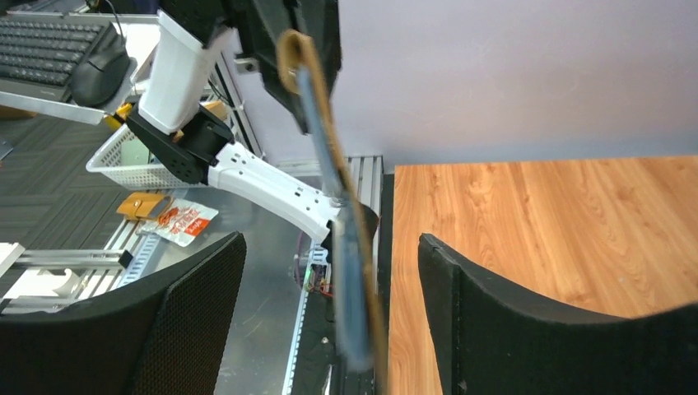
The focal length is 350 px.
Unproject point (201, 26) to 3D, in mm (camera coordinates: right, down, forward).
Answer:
(-134, -156, 326)

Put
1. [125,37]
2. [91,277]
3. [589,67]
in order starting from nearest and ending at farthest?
[125,37] < [589,67] < [91,277]

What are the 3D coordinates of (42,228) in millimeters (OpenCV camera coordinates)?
(-1842, 199, 2129)

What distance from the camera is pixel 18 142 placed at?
117.37 inches

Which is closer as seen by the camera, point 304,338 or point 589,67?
point 304,338

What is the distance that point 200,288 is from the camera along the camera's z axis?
0.104m

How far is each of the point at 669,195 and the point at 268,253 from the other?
746mm

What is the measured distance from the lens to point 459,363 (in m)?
0.096

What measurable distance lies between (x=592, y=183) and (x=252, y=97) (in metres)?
0.705

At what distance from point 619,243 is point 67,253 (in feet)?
3.464

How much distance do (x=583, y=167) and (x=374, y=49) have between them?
48.4 cm

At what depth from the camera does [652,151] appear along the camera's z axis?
73.9cm

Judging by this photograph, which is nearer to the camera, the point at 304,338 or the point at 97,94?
the point at 97,94

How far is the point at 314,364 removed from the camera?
1.704 ft

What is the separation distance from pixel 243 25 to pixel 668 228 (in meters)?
0.726

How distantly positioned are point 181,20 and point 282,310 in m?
0.445

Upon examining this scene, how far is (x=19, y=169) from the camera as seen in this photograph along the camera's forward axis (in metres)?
2.672

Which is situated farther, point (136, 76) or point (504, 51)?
point (504, 51)

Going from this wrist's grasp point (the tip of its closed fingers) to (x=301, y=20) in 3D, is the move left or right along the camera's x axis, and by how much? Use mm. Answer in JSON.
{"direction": "left", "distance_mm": 20}

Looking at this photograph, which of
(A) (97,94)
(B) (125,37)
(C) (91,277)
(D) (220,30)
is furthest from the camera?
(C) (91,277)

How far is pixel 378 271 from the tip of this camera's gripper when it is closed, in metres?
0.495

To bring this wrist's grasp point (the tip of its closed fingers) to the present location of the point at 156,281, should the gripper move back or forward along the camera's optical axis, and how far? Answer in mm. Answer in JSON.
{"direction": "back", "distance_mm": 58}

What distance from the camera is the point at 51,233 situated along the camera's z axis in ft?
6.835

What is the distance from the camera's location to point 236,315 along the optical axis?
598mm

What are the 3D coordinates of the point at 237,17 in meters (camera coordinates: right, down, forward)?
(-0.075, -0.123, 0.243)

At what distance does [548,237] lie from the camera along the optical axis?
24.15 inches

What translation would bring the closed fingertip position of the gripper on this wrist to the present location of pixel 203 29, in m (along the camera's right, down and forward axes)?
(-0.126, -0.174, 0.178)
